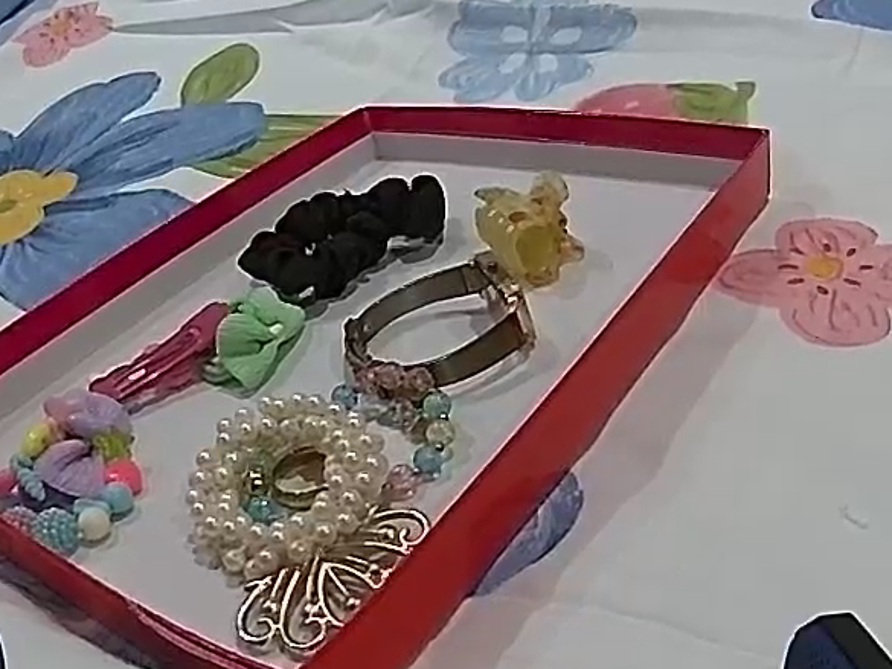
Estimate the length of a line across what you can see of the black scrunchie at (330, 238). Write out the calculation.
True size ≈ 8.2 cm
Edge pixels: (260, 281), (439, 183)
Apparent size = √((439 − 260)² + (281 − 183)²) = 204 px
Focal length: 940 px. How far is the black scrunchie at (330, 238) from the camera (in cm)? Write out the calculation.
Depth = focal length × true size / apparent size = 940 × 8.2 / 204 = 37.8 cm
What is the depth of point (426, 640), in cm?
20.3
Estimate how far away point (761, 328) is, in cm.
28.4
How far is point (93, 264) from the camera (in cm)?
39.7
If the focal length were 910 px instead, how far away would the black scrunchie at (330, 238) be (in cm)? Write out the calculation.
Depth = focal length × true size / apparent size = 910 × 8.2 / 204 = 36.6 cm
